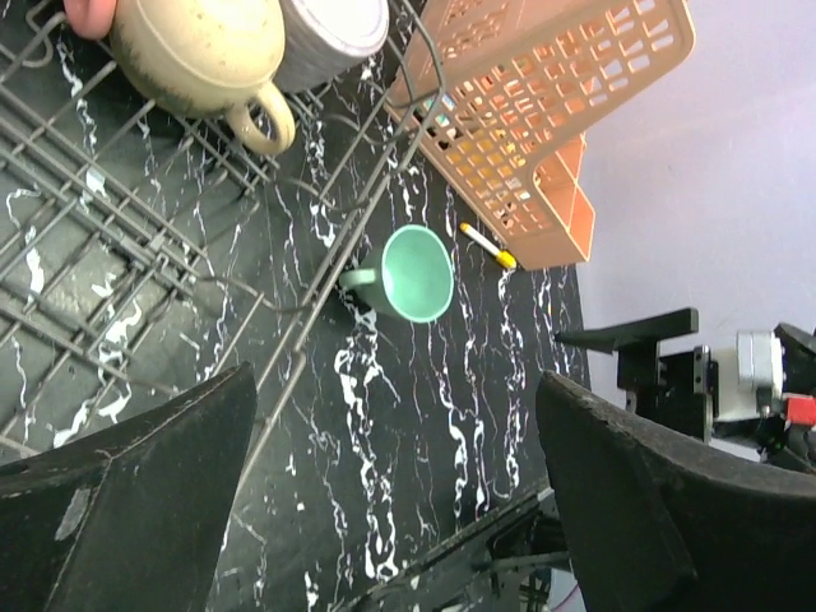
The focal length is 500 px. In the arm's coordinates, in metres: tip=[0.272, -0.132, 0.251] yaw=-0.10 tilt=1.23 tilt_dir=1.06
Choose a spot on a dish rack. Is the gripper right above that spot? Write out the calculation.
Dish rack: at (137, 239)
Spot straight below the gripper: (108, 383)
Offset right in the picture ~ 0.009 m
Offset up in the picture ~ 0.094 m
Picture right, in the arm's axes = (cos(yaw), sin(yaw)) = (cos(-0.10), sin(-0.10)) = (0.995, -0.100)
Picture up, in the arm's axes = (-sin(yaw), cos(yaw)) = (0.100, 0.995)
Move = offset right * picture right + offset up * picture up = 0.009 * (0.995, -0.100) + 0.094 * (0.100, 0.995) = (0.018, 0.093) m
Target = tip + move = (0.272, -0.132) + (0.018, 0.093) = (0.290, -0.039) m
Distance to move = sqrt(0.018**2 + 0.093**2) = 0.095 m
Lined up (within 0.02 m)? 0.095 >= 0.02, so no
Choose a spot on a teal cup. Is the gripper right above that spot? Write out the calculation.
Teal cup: at (403, 279)
Spot straight below the gripper: (108, 383)
Offset right in the picture ~ 0.250 m
Offset up in the picture ~ 0.105 m
Picture right, in the arm's axes = (cos(yaw), sin(yaw)) = (cos(-0.10), sin(-0.10)) = (0.995, -0.100)
Picture up, in the arm's axes = (-sin(yaw), cos(yaw)) = (0.100, 0.995)
Move = offset right * picture right + offset up * picture up = 0.250 * (0.995, -0.100) + 0.105 * (0.100, 0.995) = (0.259, 0.079) m
Target = tip + move = (0.272, -0.132) + (0.259, 0.079) = (0.531, -0.053) m
Distance to move = sqrt(0.259**2 + 0.079**2) = 0.271 m
Lined up (within 0.02 m)? 0.271 >= 0.02, so no
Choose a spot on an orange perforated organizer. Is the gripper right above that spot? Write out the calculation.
Orange perforated organizer: at (537, 69)
Spot straight below the gripper: (108, 383)
Offset right in the picture ~ 0.264 m
Offset up in the picture ~ 0.276 m
Picture right, in the arm's axes = (cos(yaw), sin(yaw)) = (cos(-0.10), sin(-0.10)) = (0.995, -0.100)
Picture up, in the arm's axes = (-sin(yaw), cos(yaw)) = (0.100, 0.995)
Move = offset right * picture right + offset up * picture up = 0.264 * (0.995, -0.100) + 0.276 * (0.100, 0.995) = (0.290, 0.248) m
Target = tip + move = (0.272, -0.132) + (0.290, 0.248) = (0.562, 0.116) m
Distance to move = sqrt(0.290**2 + 0.248**2) = 0.382 m
Lined up (within 0.02 m)? 0.382 >= 0.02, so no
